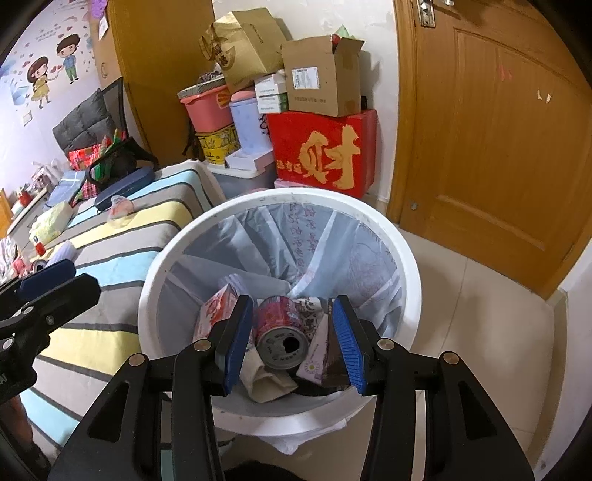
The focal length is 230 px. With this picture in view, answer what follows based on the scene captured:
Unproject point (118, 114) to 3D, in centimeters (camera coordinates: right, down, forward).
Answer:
(-70.2, -53.6, 61.6)

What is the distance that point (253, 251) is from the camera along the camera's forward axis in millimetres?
293

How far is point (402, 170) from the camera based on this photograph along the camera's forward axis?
72.8 cm

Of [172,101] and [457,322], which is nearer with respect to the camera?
[457,322]

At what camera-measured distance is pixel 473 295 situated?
613 mm

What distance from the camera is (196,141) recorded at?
1019 mm

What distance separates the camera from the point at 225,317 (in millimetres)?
193

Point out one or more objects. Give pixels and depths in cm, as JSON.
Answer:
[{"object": "trash bin", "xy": [409, 266], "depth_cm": 15.7}]

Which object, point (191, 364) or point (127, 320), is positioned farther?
point (127, 320)

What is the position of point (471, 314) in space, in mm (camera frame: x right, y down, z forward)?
(620, 236, 570)

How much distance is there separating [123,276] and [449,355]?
0.930ft

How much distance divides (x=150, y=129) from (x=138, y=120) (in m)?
0.080

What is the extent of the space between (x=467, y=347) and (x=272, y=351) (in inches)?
27.21

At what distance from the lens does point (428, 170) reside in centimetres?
65.5

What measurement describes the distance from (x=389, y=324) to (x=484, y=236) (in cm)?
81.0

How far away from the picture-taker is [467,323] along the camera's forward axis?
0.553 metres

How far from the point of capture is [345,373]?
0.178 m
